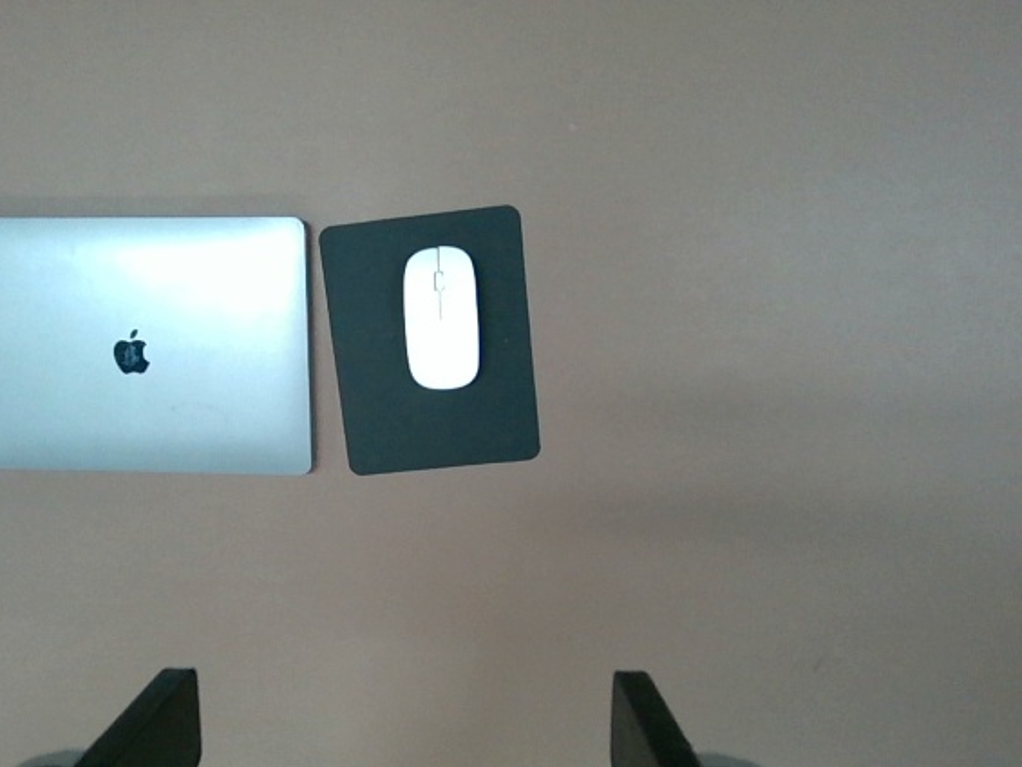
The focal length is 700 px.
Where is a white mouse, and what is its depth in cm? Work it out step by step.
Location: (440, 317)
Edge pixels: (437, 248), (445, 389)
Size in pixels = √((445 − 437)² + (389 − 248)²) = 141 px
Real size ≈ 11.2 cm
Distance = focal length × real size / size in pixels = 700 × 11.2 / 141 = 55.6 cm
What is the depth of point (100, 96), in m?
0.557
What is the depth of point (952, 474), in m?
0.583
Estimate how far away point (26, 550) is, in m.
0.633
